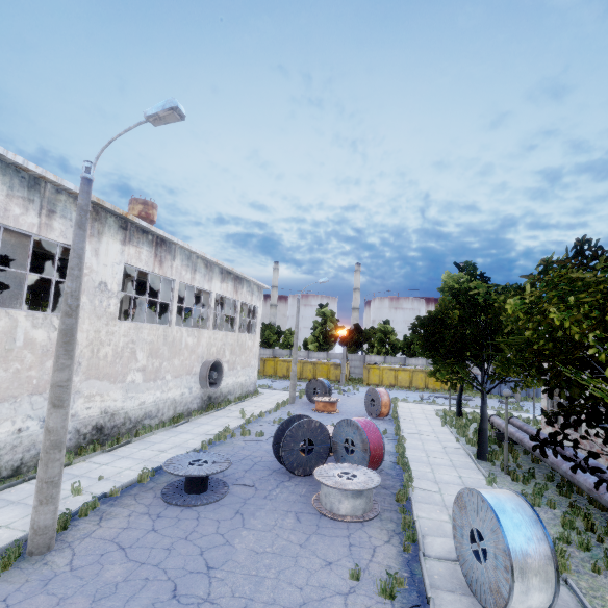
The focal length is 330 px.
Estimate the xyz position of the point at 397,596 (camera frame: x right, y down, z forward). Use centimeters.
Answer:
(183, 572, 626)

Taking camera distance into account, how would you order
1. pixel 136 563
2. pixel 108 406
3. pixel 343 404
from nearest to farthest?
pixel 136 563
pixel 108 406
pixel 343 404

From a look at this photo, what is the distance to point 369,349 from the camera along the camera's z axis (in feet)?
173

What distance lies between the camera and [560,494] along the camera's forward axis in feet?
37.7

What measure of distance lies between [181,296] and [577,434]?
31.6 m

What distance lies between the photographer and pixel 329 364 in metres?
43.1

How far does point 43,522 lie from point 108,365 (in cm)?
805

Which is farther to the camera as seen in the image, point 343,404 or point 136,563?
point 343,404

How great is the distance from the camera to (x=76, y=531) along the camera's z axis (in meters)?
8.15

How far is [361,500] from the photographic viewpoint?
943 centimetres

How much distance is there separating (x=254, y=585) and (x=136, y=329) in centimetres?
1265

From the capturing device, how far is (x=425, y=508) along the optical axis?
10.1 m

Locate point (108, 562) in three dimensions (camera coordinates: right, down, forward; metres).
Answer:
(-4.15, 5.55, 7.07)

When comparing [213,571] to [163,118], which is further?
[163,118]

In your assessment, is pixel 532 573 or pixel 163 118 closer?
pixel 532 573

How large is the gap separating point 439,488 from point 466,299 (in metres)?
7.24

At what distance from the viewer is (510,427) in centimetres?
1652

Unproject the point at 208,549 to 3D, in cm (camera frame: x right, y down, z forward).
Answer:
(-221, 575, 766)

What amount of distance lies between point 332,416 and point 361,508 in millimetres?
13295

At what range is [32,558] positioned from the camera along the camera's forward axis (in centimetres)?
711

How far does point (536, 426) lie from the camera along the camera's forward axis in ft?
73.1

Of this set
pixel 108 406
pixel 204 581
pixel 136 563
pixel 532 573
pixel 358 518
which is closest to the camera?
pixel 532 573

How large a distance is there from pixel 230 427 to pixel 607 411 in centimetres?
1682
